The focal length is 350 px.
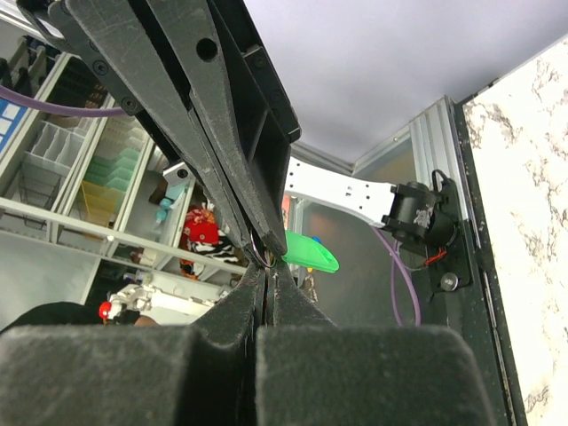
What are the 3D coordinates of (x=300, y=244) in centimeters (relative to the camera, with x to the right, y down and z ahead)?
(0.6, 1.2, 14.4)

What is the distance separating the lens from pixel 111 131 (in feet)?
7.558

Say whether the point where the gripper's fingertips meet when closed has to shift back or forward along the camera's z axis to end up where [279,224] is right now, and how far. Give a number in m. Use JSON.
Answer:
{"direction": "back", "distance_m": 0.019}

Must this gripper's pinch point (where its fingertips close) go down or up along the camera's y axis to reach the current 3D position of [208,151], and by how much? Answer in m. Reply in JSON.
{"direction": "up", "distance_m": 0.043}

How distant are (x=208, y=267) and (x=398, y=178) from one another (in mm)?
1705

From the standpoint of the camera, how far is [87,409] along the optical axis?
29mm

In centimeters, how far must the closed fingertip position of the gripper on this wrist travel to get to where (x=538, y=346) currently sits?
45.4

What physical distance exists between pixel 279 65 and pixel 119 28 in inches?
22.99

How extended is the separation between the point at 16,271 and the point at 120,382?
2.645 meters

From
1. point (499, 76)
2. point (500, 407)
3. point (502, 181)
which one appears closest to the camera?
point (500, 407)

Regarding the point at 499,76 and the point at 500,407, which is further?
the point at 499,76

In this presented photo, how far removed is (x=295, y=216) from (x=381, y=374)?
1.073 metres

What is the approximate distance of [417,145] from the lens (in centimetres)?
73.6

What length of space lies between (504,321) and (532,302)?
47 mm

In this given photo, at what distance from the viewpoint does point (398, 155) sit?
78.5 centimetres

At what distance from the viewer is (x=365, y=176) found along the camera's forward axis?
867mm

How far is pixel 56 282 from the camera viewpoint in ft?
7.187

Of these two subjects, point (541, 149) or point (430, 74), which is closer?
point (541, 149)

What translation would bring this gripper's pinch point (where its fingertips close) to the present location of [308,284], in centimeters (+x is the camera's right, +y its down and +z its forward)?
(6.4, 16.3, 76.9)

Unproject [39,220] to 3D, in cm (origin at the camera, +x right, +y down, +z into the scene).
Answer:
(-140.4, 3.2, 196.0)

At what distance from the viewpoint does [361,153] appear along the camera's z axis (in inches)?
35.15

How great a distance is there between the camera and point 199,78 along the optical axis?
131 mm

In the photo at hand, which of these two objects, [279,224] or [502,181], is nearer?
[279,224]

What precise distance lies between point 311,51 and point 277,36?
6.7 cm

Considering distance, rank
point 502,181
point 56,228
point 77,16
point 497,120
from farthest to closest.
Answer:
point 56,228 > point 497,120 > point 502,181 > point 77,16

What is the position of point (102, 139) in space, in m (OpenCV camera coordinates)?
(-1.191, -0.487, 2.241)

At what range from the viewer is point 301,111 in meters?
0.773
